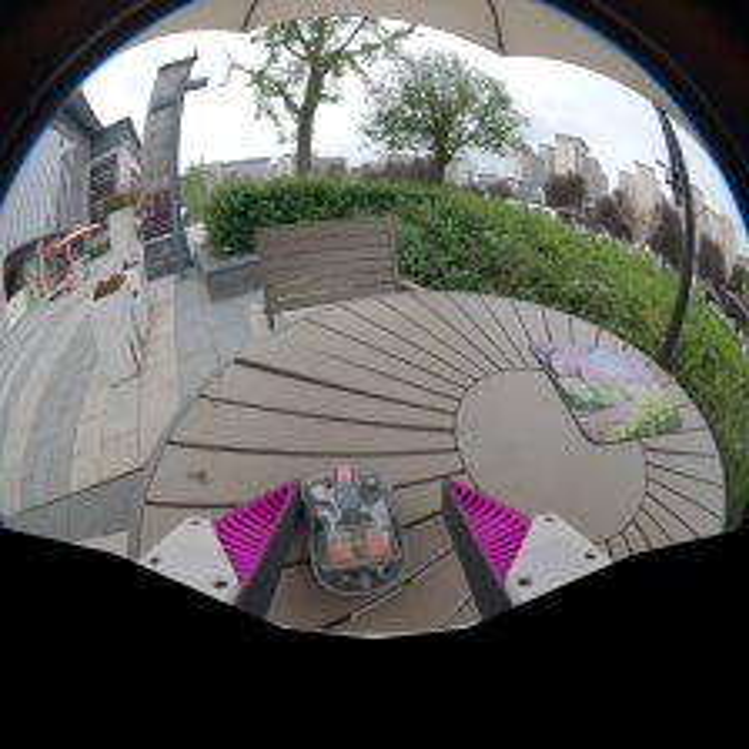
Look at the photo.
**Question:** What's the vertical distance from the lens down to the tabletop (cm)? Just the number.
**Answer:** 19.8

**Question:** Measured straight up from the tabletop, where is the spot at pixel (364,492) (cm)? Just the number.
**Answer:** 2.4

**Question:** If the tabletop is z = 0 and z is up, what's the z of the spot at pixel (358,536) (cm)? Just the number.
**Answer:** 2.5

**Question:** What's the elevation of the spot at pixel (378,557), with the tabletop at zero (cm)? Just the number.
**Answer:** 2.6

